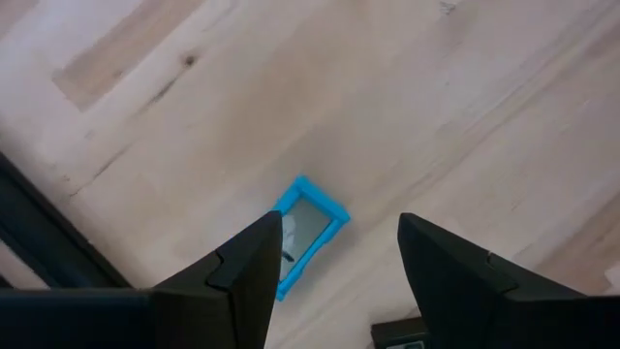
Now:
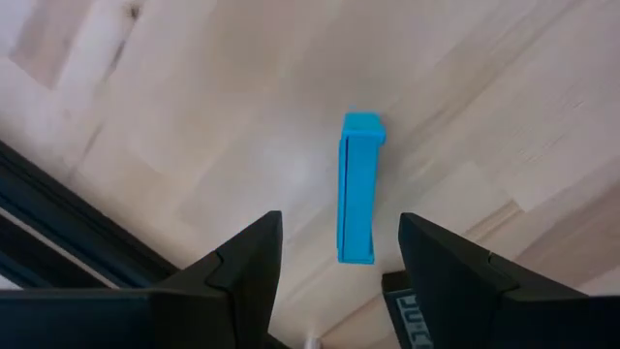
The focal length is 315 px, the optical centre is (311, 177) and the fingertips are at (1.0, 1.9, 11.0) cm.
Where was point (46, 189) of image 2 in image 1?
[38, 207]
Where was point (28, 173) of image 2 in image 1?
[24, 189]
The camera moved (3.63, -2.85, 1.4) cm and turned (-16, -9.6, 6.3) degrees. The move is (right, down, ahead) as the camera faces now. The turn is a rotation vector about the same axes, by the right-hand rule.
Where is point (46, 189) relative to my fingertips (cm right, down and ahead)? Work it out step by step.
In image 1: (38, 207)
Lens distortion: small
Without the rotation = (38, 207) rotated by (16, 9.6, -6.3) degrees = (119, 144)
Shift in x = 119 − 46 = 73 px
Pixels from centre = 119 − 311 = -192 px
Depth = (focal length × move right − pixels from centre × move ahead) / shift = (315 × 3.63 − (-192) × 1.4) / 73 = (1143.45 − (-268.8)) / 73 = 1412.25 / 73 = 19.3 cm
Right of the camera ≈ -16.5 cm
Down from the camera ≈ 0.8 cm
Offset = (right, down, depth) − fingertips = (-16.5, 0.8, 19.3) − (1.0, 1.9, 11.0) = (-17.5, -1.1, 8.3) cm
Between the fingers? no
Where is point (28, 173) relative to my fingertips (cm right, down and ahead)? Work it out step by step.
In image 1: (24, 189)
Lens distortion: small
Without the rotation = (24, 189) rotated by (16, 9.6, -6.3) degrees = (103, 129)
Shift in x = 103 − 28 = 75 px
Pixels from centre = 103 − 311 = -208 px
Depth = (focal length × move right − pixels from centre × move ahead) / shift = (315 × 3.63 − (-208) × 1.4) / 75 = (1143.45 − (-291.2)) / 75 = 1434.65 / 75 = 19.1 cm
Right of the camera ≈ -17.4 cm
Down from the camera ≈ -0.3 cm
Offset = (right, down, depth) − fingertips = (-17.4, -0.3, 19.1) − (1.0, 1.9, 11.0) = (-18.4, -2.2, 8.1) cm
Between the fingers? no
